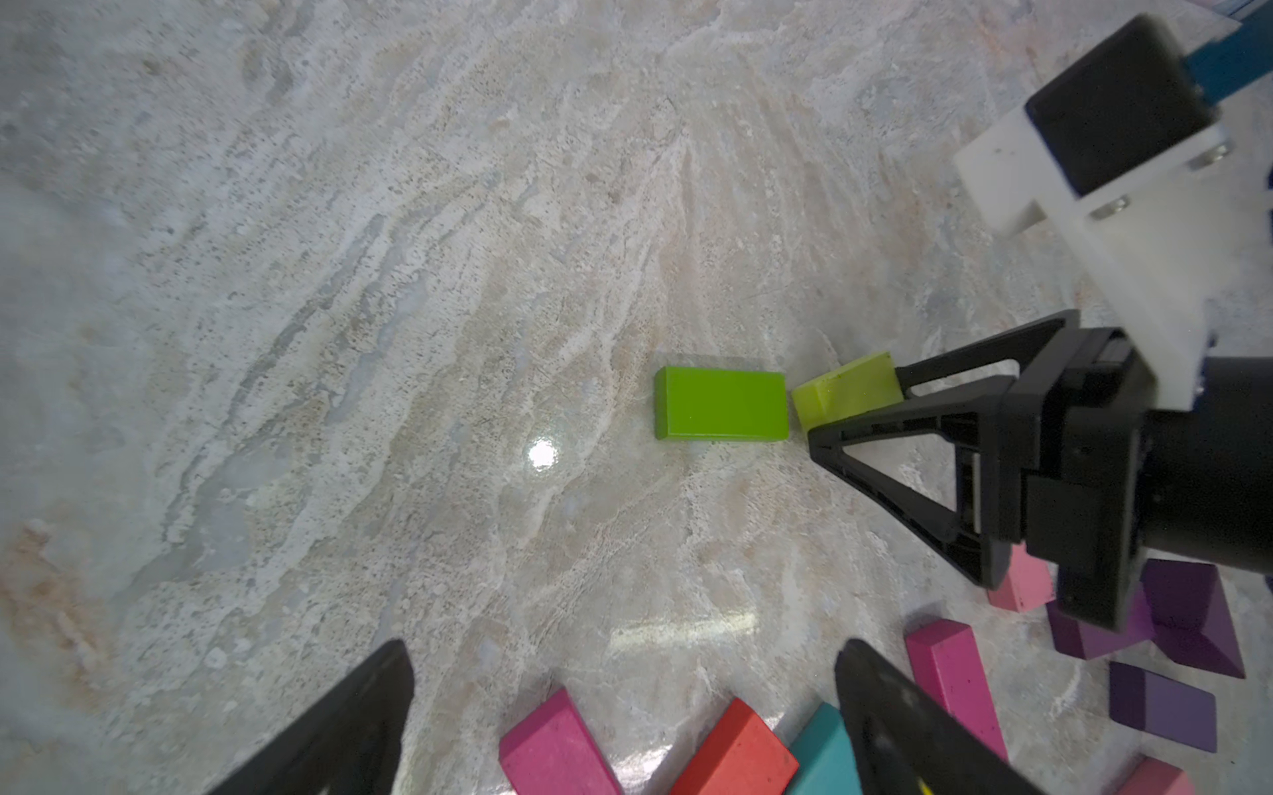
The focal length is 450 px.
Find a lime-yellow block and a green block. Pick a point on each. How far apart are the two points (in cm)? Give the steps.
Lime-yellow block: pixel (847, 392), depth ≈ 21.1 cm
Green block: pixel (721, 402), depth ≈ 19.7 cm
Gap across the image ≈ 6.3 cm
Depth gap = 21.1 − 19.7 = 1.4 cm
Distance = √(gap across the image² + depth gap²) = √(6.3² + 1.4²) = 6.5 cm
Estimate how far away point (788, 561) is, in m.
0.210
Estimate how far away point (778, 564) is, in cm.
20.8
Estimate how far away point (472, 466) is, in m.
0.179
